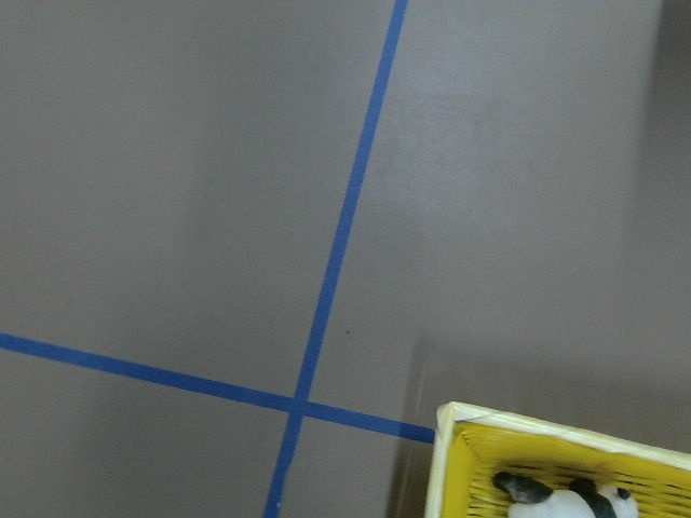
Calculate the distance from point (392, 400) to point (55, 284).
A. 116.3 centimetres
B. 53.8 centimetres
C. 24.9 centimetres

C

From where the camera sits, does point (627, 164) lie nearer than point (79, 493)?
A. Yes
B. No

B

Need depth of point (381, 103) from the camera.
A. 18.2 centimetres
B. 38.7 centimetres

B

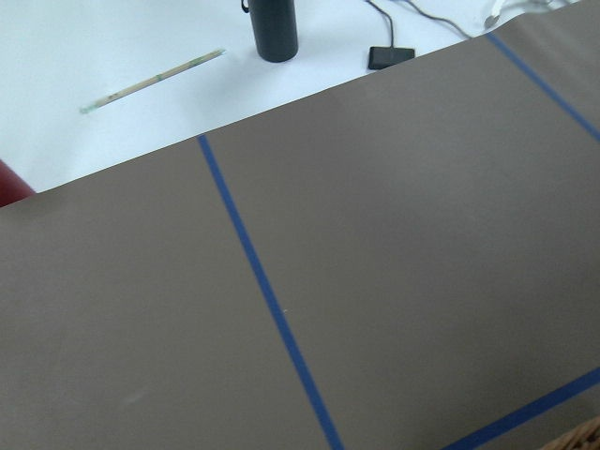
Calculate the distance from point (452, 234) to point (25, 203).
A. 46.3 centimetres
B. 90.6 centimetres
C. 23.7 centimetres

A

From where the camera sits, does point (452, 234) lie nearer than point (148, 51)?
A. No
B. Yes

B

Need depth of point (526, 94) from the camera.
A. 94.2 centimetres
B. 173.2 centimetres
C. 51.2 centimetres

C

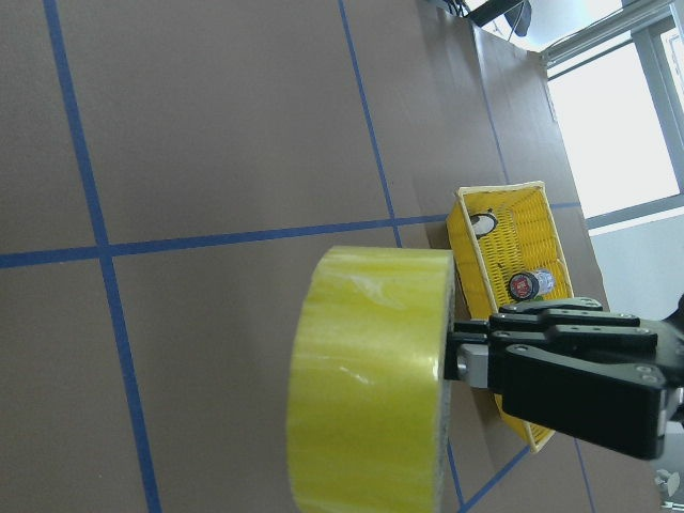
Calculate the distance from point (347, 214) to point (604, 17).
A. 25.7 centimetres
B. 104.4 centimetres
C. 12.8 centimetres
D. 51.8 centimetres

B

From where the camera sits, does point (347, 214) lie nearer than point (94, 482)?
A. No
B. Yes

A

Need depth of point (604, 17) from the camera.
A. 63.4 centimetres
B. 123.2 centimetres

B

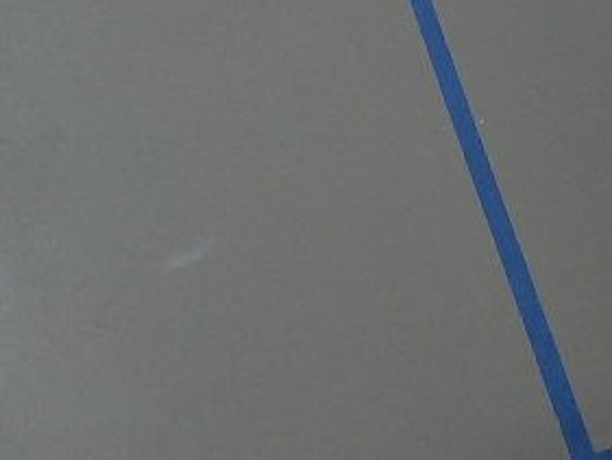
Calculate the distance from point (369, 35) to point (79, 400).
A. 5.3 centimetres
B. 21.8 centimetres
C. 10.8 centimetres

B

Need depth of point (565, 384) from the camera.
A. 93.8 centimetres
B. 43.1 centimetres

B

